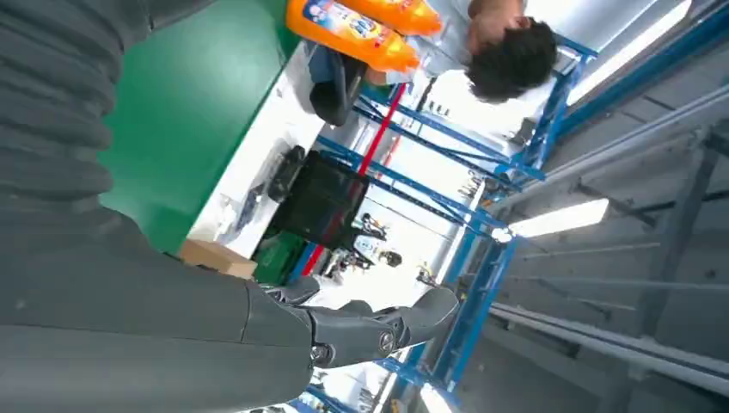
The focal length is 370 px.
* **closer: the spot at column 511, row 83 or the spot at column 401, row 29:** The spot at column 401, row 29.
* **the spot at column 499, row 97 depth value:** 1088 mm.
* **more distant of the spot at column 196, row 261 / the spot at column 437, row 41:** The spot at column 437, row 41.
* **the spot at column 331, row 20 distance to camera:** 708 mm.
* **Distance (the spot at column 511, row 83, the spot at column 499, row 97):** 62 mm.
